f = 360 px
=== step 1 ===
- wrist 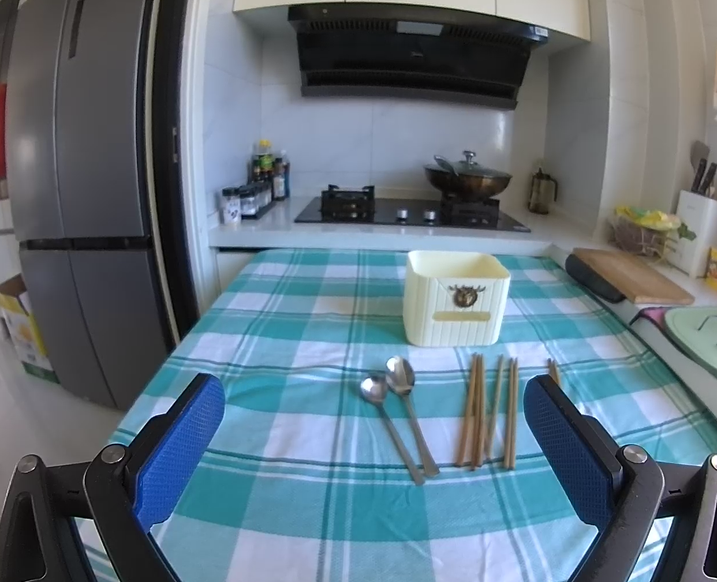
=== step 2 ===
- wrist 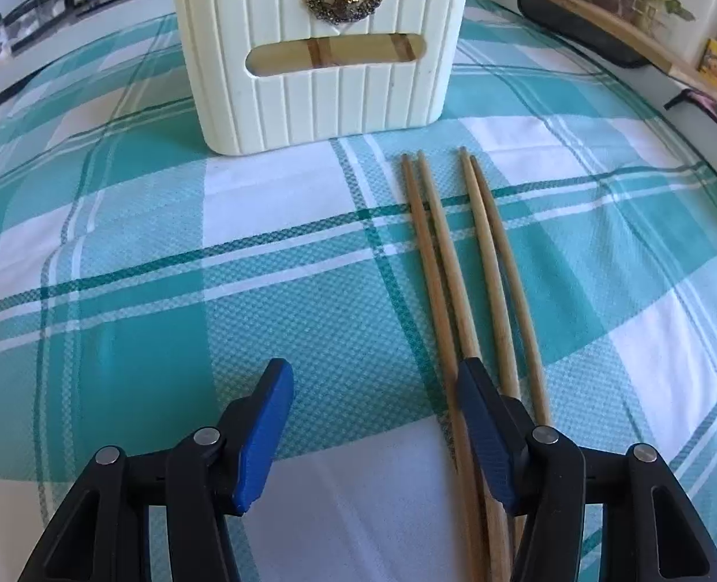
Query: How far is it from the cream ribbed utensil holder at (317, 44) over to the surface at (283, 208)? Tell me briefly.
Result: 8.6 centimetres or so.
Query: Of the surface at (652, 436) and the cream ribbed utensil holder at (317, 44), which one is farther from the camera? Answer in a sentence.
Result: I'd go with the cream ribbed utensil holder at (317, 44).
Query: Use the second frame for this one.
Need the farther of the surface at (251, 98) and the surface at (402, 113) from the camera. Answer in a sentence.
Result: The surface at (402, 113) is further.
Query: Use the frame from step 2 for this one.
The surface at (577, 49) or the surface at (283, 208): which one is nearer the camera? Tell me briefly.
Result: The surface at (283, 208), by the look of it.
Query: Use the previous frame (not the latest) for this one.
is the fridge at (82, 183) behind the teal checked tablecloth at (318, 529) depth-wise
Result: yes
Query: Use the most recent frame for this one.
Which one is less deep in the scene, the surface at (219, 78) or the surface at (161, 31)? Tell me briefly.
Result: Should be the surface at (219, 78).
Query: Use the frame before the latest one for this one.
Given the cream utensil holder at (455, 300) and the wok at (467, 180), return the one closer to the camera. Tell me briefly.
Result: Looks like the cream utensil holder.
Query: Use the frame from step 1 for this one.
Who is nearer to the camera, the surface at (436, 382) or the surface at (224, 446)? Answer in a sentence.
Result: That would be the surface at (224, 446).
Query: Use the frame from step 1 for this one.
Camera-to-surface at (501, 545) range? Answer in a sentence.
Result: It's about 24.8 centimetres away.
